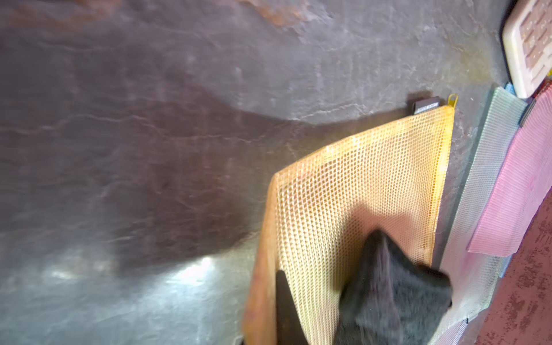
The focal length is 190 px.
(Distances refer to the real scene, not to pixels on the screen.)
How far would I have to move to get from pixel (354,93) to pixel (395,247) in a straight line? Round it. I get 11 cm.
How far would I have to move to get from pixel (361,105) to pixel (197,28) in a straight line? Round it. I get 10 cm.
How far would I have to move to get from pixel (259,333) to pixel (213,261) in a straight line? Round it. I get 5 cm.
